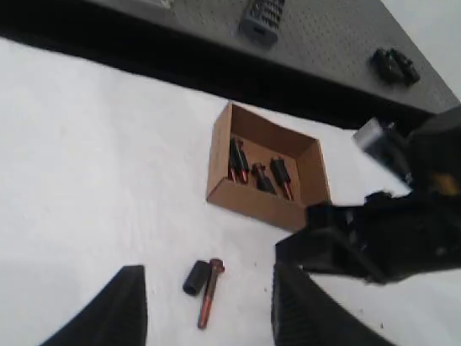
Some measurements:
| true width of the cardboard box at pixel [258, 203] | 16.0 cm |
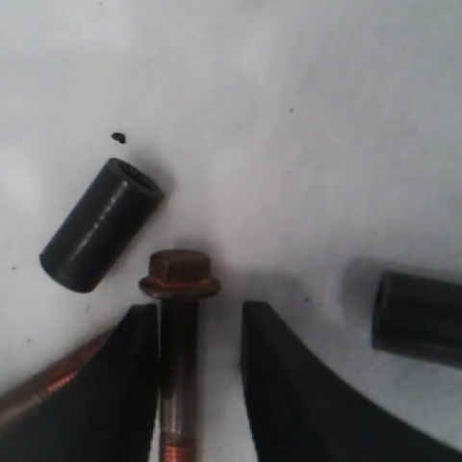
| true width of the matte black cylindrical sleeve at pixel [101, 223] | 1.6 cm |
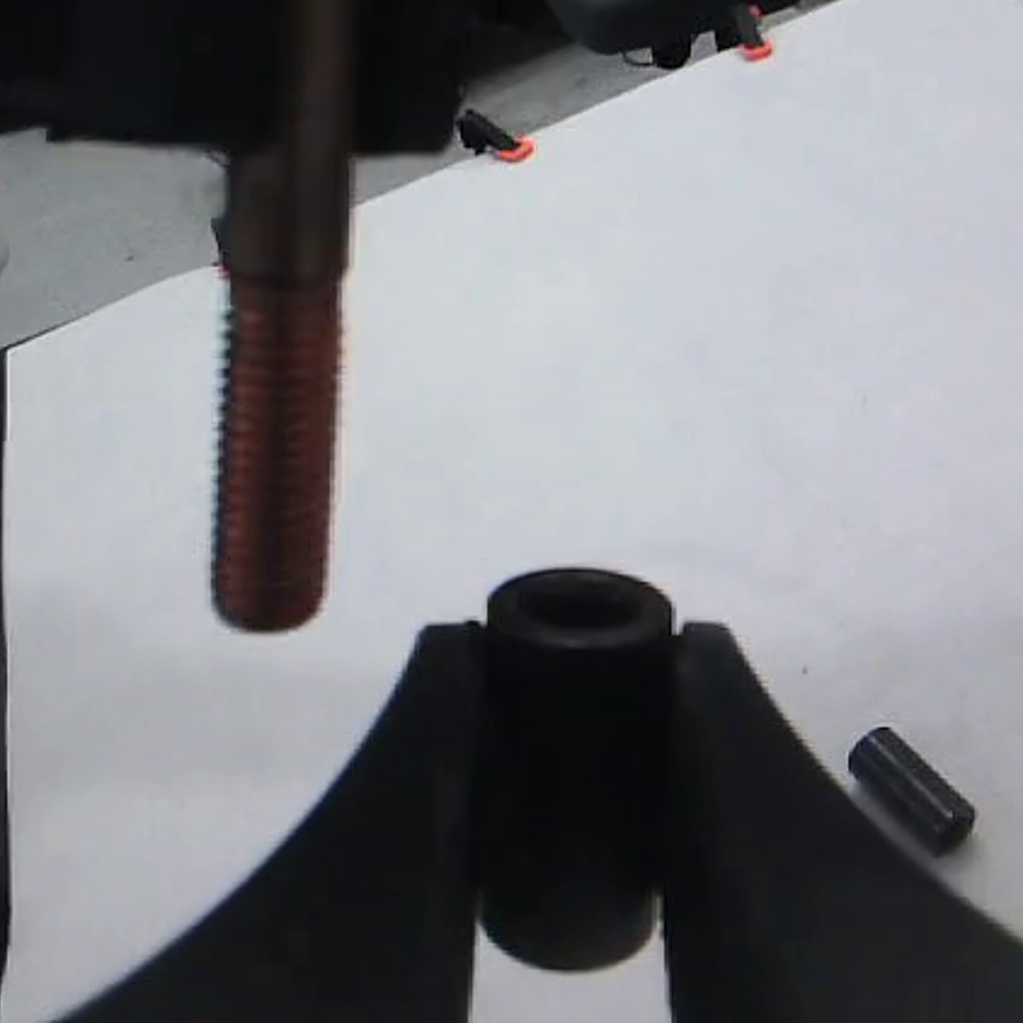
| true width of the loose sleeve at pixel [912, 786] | 1.8 cm |
